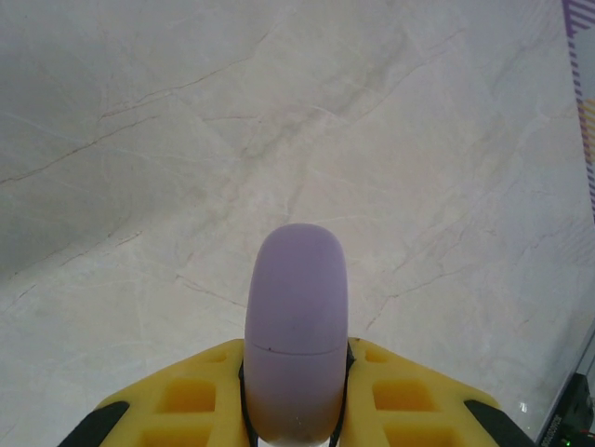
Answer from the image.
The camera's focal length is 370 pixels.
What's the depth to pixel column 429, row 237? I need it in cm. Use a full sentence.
Pixel column 429, row 237 appears at a camera distance of 25.6 centimeters.
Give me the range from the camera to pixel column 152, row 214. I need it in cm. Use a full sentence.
The range from the camera to pixel column 152, row 214 is 14.5 centimeters.
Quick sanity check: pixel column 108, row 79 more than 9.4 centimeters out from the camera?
yes
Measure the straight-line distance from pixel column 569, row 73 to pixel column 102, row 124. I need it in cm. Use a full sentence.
Pixel column 569, row 73 and pixel column 102, row 124 are 51.1 centimeters apart.
